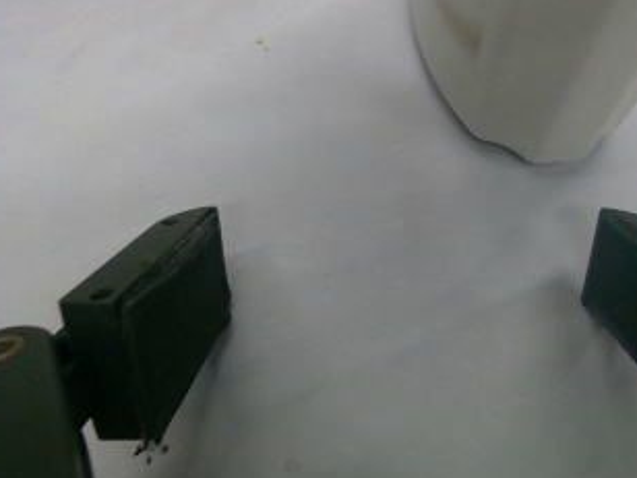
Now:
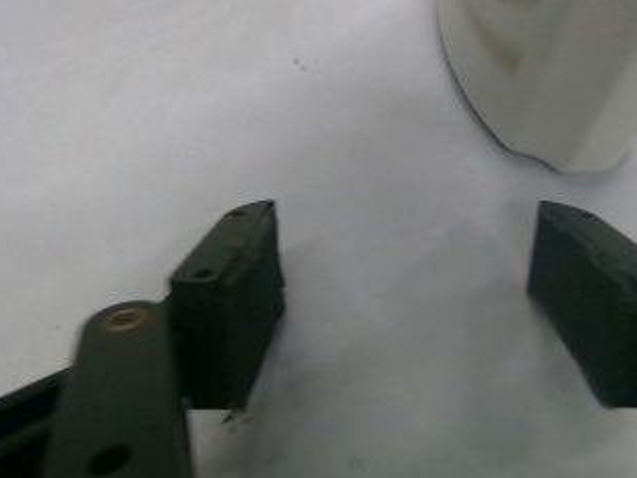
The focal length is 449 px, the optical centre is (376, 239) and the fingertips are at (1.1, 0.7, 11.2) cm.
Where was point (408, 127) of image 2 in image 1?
[372, 114]
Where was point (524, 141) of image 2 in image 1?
[491, 129]
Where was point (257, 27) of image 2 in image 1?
[221, 6]
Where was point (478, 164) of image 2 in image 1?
[444, 153]
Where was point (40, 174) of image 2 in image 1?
out of view
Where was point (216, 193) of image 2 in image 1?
[166, 178]
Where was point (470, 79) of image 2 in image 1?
[438, 63]
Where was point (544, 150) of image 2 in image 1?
[513, 137]
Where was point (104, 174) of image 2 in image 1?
[50, 157]
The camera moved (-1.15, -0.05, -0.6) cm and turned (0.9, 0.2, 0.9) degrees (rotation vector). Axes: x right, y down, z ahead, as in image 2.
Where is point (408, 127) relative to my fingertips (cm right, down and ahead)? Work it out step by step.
Same point in image 1: (372, 114)
Lens distortion: small
Without the rotation = (372, 114) rotated by (-0.9, -0.2, -0.9) degrees = (369, 122)
Parallax in x = 369 - 408 = -39 px
Pixels from centre = 369 - 376 = -7 px
Depth = (focal length · move right - pixels from centre · move ahead) / parallax = (449 · (-1.15) - (-7) · (-0.6)) / (-39) = (-516.35 - 4.2) / (-39) = -520.55 / (-39) = 13.3 cm
Right of the camera = (x - centre x) · depth / focal length = (408 - 376) · 13.3 / 449 = 0.9 cm
Down from the camera = (y - centre y) · depth / focal length = (127 - 239) · 13.3 / 449 = -3.3 cm
Offset = (right, down, depth) - fingertips = (0.9, -3.3, 13.3) - (1.1, 0.7, 11.2) = (-0.2, -4.0, 2.1) cm
Between the fingers? no
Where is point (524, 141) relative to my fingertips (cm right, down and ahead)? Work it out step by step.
Same point in image 1: (491, 129)
Lens distortion: small
Without the rotation = (491, 129) rotated by (-0.9, -0.2, -0.9) degrees = (487, 135)
Parallax in x = 487 - 524 = -37 px
Pixels from centre = 487 - 376 = 111 px
Depth = (focal length · move right - pixels from centre · move ahead) / parallax = (449 · (-1.15) - 111 · (-0.6)) / (-37) = (-516.35 - (-66.6)) / (-37) = -449.75 / (-37) = 12.2 cm
Right of the camera = (x - centre x) · depth / focal length = (524 - 376) · 12.2 / 449 = 4.0 cm
Down from the camera = (y - centre y) · depth / focal length = (141 - 239) · 12.2 / 449 = -2.7 cm
Offset = (right, down, depth) - fingertips = (4.0, -2.7, 12.2) - (1.1, 0.7, 11.2) = (2.9, -3.4, 1.0) cm
Between the fingers? no
